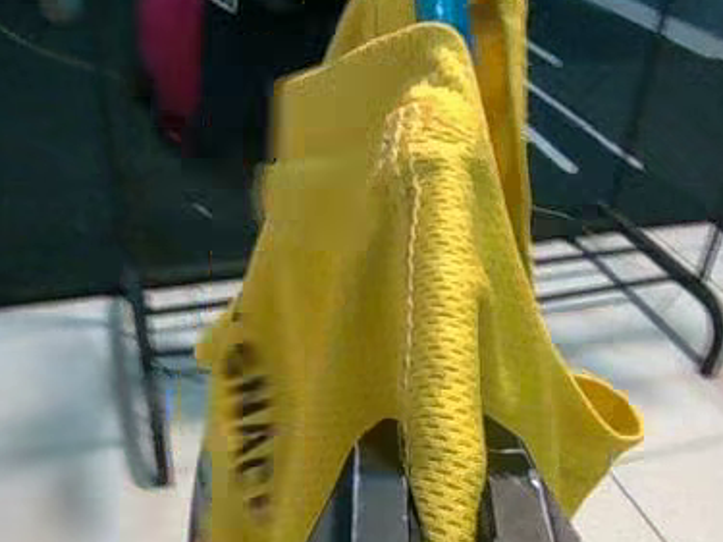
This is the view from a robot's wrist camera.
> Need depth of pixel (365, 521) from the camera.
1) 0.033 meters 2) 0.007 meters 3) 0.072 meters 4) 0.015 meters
3)
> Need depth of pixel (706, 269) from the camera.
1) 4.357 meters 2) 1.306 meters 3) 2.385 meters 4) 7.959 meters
2)
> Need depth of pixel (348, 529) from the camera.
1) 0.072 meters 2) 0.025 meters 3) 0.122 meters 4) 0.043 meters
1)
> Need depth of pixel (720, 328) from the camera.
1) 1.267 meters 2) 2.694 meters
1)
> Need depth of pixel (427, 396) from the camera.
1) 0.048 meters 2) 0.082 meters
2)
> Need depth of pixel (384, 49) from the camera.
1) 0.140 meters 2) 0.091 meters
1)
